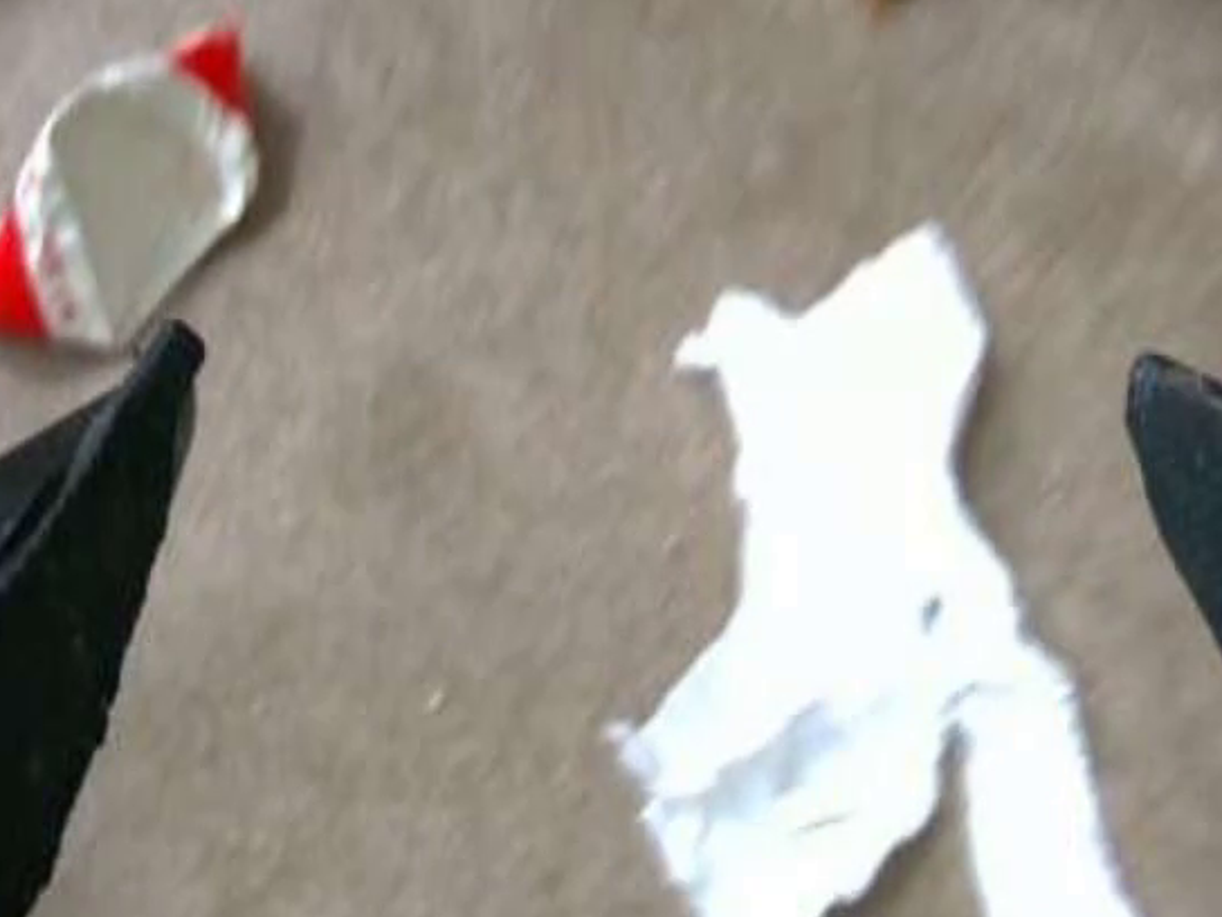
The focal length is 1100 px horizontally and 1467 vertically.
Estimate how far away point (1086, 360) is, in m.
0.40
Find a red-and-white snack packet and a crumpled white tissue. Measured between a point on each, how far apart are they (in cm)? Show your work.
Red-and-white snack packet: at (108, 189), depth ≈ 46.4 cm
Crumpled white tissue: at (852, 632), depth ≈ 34.4 cm
Difference across the image ≈ 31.1 cm
Depth difference = 46.4 − 34.4 = 12.0 cm
Total distance = √(difference across the image² + depth difference²) = √(31.1² + 12.0²) = 33.3 cm
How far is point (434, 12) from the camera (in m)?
0.56
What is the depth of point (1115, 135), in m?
0.45
